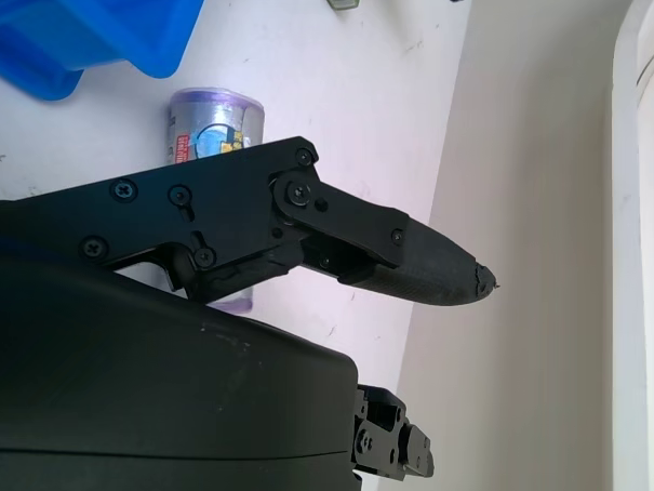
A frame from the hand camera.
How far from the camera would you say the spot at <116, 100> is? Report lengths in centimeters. Around 20.7 centimeters.
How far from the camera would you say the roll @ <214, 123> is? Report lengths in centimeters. Around 21.2 centimeters.
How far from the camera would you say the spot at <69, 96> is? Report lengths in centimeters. Around 18.8 centimeters.
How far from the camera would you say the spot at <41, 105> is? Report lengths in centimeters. Around 17.7 centimeters.
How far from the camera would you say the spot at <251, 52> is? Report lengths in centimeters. Around 29.2 centimeters.
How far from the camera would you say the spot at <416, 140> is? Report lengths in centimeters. Around 57.5 centimeters.
